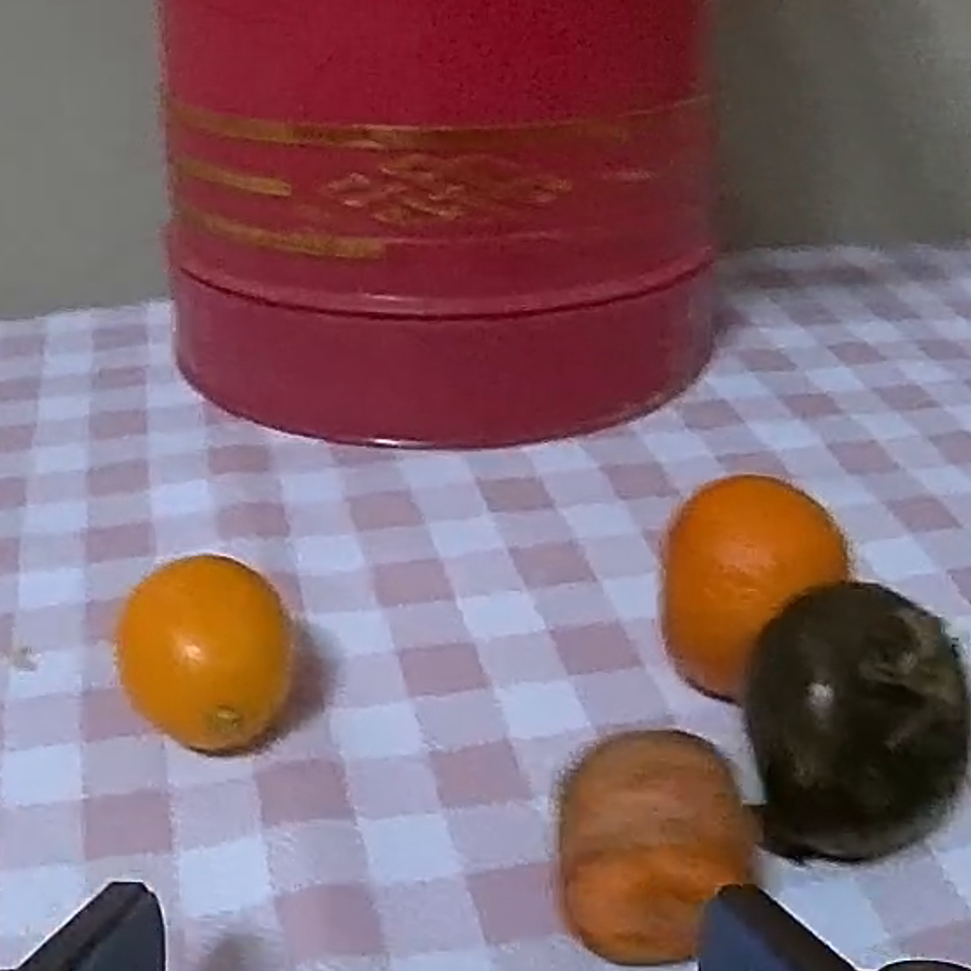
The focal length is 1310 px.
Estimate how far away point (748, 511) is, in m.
0.218
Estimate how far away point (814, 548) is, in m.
0.213
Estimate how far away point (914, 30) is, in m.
0.430
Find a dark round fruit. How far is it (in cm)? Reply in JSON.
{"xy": [860, 719], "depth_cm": 18.1}
